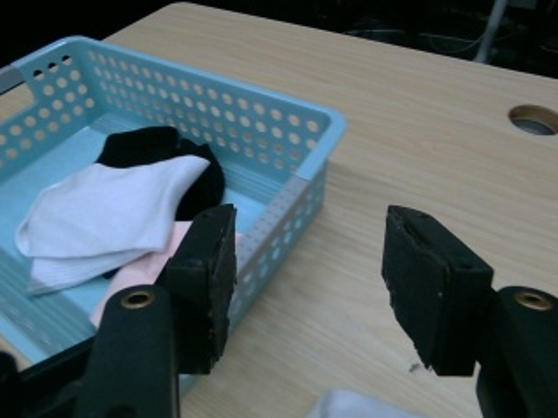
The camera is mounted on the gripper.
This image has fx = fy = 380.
Input: Relative to where the basket at (106, 90) is in the frame, is the white cloth at (97, 222) up or down?
Output: Down
Input: Camera stays still; the basket at (106, 90) moves. Right or left to be horizontally centred?
Output: Right
